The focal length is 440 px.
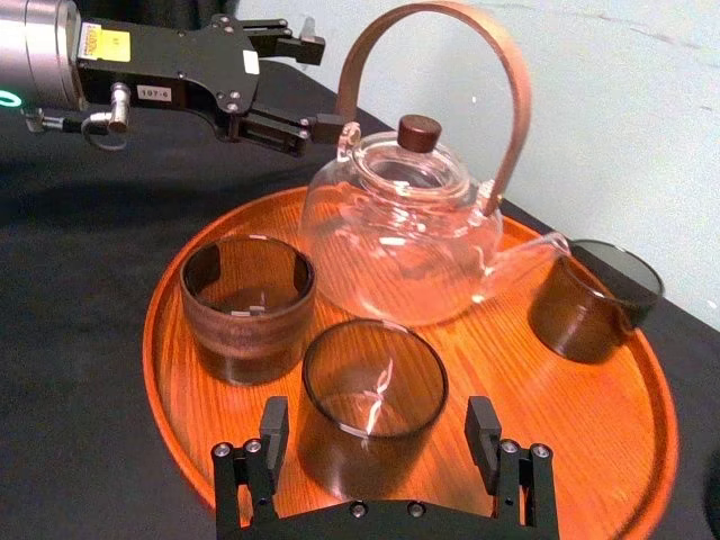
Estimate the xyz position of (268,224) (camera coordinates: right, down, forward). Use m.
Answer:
(-0.080, -0.045, 0.376)

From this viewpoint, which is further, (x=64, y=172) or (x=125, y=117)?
(x=64, y=172)

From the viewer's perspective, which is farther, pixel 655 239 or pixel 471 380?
pixel 655 239

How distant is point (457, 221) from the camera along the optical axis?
0.272m

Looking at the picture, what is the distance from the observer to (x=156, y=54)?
0.841 ft

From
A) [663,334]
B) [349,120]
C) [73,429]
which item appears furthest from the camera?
[663,334]

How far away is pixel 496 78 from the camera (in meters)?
0.464

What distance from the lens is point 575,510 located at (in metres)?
0.222

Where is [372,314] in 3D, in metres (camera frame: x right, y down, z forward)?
(0.007, 0.024, 0.290)

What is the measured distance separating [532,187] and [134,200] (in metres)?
0.387

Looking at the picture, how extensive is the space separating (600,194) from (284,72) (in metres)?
0.539

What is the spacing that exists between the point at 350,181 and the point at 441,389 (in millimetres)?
147

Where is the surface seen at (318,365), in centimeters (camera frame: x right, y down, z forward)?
(-2.1, 4.3, 21.7)

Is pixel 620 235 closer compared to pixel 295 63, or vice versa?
pixel 620 235

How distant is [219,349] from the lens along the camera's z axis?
224 mm

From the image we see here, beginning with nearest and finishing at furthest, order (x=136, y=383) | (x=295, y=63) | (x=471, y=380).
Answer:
(x=136, y=383) < (x=471, y=380) < (x=295, y=63)

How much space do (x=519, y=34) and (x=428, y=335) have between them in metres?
0.325

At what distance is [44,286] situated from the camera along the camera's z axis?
0.292 meters

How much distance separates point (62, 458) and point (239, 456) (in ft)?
0.397

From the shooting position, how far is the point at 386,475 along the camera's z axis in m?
0.193

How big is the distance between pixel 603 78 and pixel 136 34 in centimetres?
36.4

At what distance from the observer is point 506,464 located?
148 mm

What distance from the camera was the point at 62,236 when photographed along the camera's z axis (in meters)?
0.332
